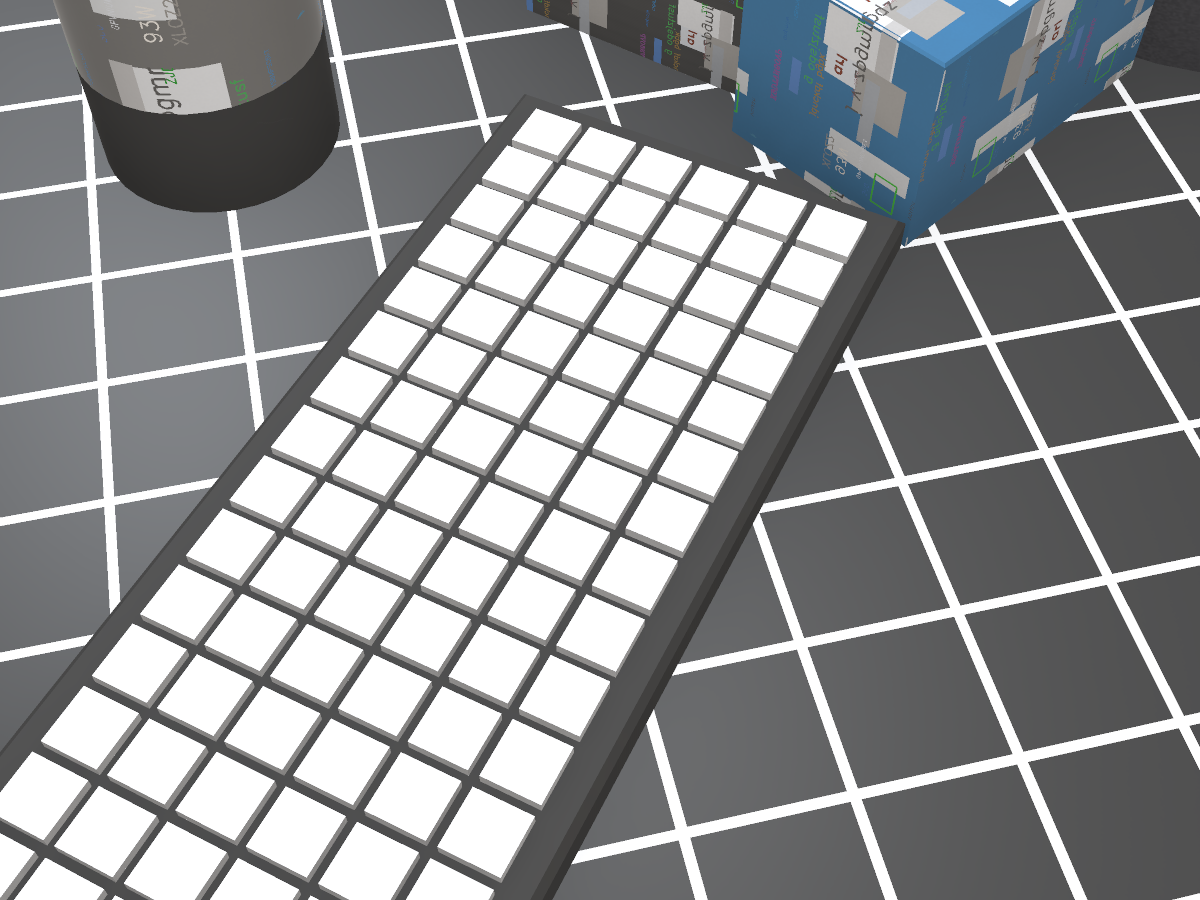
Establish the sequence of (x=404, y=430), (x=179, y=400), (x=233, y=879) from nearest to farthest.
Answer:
(x=233, y=879), (x=404, y=430), (x=179, y=400)

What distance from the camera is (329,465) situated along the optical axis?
41.0cm

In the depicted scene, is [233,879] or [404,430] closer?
[233,879]

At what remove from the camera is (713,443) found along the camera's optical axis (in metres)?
0.412

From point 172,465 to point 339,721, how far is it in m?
0.103

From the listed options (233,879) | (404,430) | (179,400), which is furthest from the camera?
(179,400)

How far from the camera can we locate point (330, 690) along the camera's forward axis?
36.8 centimetres

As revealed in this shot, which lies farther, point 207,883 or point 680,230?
point 680,230

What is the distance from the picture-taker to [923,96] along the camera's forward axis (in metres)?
0.434

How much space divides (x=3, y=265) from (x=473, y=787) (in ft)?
0.771

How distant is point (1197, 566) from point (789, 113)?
0.596 ft

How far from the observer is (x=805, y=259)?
452mm

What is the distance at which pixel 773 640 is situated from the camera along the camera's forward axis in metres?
0.396

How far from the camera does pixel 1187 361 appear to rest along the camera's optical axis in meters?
0.451

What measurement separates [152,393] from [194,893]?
159 millimetres

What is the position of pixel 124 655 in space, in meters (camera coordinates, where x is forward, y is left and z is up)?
(0.374, 0.114, -0.049)

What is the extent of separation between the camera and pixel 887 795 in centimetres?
37.1

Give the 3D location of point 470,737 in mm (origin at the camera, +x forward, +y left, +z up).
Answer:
(361, 30, -67)

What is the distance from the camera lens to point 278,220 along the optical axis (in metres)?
0.485

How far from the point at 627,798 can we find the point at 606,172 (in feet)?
0.645

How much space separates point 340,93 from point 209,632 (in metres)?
0.215

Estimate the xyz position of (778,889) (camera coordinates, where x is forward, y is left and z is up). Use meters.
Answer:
(0.357, -0.041, -0.101)

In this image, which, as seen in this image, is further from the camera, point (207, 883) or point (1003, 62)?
point (1003, 62)
